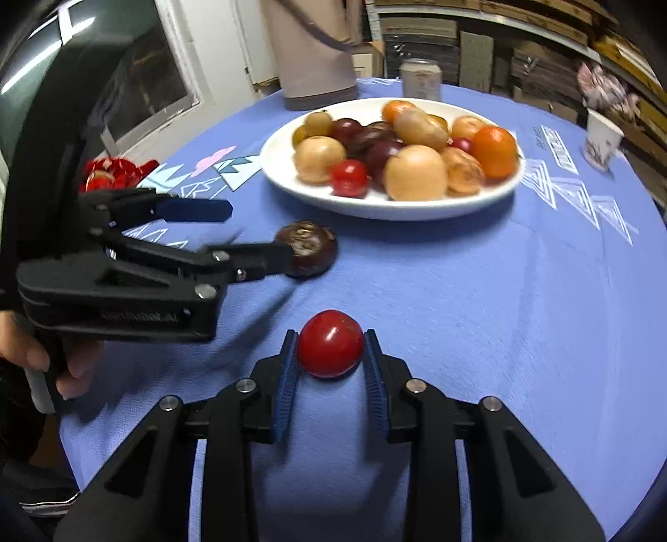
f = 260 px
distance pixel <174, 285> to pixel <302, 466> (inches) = 3.9
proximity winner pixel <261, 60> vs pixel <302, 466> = pixel <302, 466>
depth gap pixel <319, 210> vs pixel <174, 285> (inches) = 5.2
